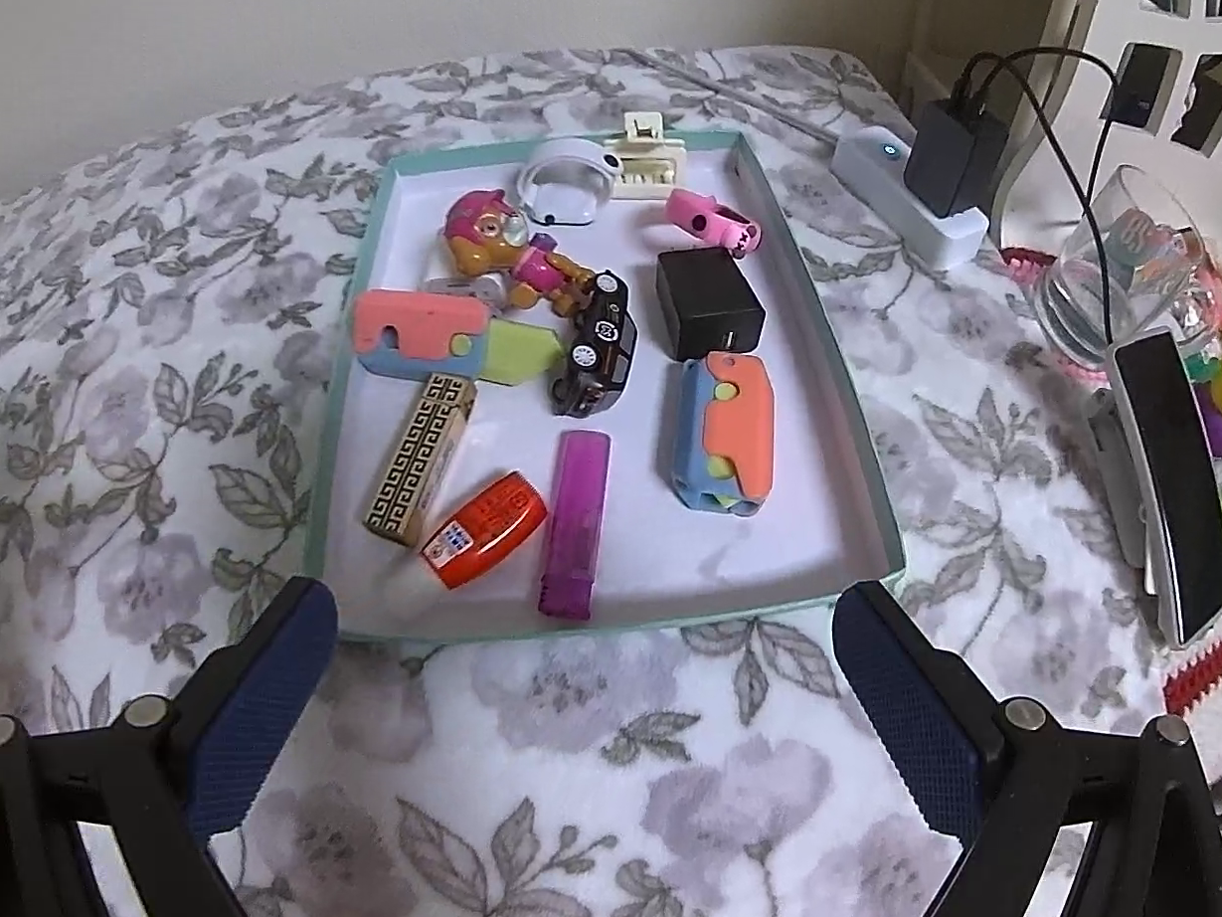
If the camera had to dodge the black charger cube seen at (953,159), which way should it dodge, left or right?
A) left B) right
A
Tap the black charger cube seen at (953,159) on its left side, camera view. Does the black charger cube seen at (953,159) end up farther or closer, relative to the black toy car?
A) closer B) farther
B
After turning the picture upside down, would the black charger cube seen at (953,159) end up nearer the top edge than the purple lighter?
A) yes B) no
B
